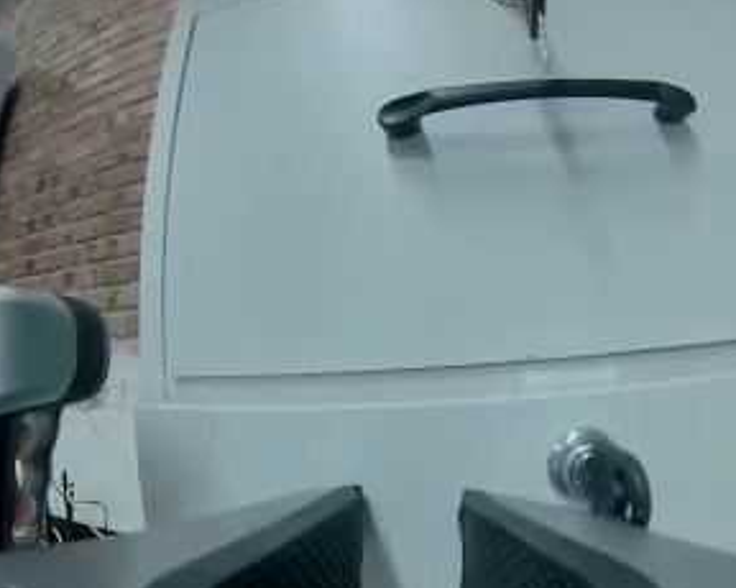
Question: Is the black handle at [535, 90] more distant from the camera than 8 cm?
Answer: Yes

Question: Is pixel [218, 226] set back farther from the camera than pixel [77, 341]?
Answer: Yes

Question: What's the distance between pixel [77, 341] and the black handle at [535, 90]?
Answer: Close to 14.3 cm.

Question: Say how much deeper pixel [106, 502] sits than pixel [415, 279].
Answer: 60.3 cm behind.

Question: Which has the larger distance to the camera, pixel [131, 464] or pixel [543, 221]?
Answer: I'd go with pixel [131, 464].

Question: From pixel [106, 502], how far is pixel [218, 226]?
Answer: I'd say 93.1 cm.

